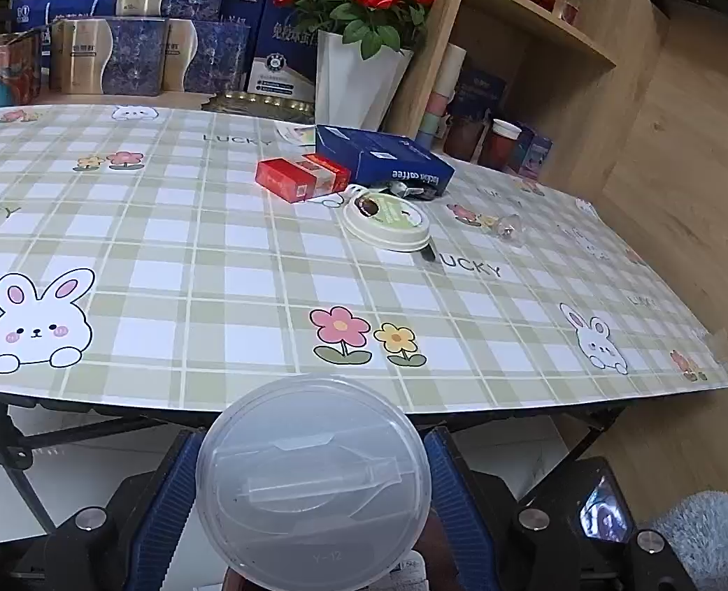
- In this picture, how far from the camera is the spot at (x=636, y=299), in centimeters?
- Approximately 54.1 cm
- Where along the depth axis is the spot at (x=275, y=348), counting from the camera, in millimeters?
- Approximately 254 mm
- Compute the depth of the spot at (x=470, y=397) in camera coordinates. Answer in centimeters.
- Approximately 27.2 cm
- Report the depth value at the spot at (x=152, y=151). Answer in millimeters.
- Approximately 430 mm
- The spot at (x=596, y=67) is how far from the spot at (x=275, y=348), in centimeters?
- Approximately 97.4 cm
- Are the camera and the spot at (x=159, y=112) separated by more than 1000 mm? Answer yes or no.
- No
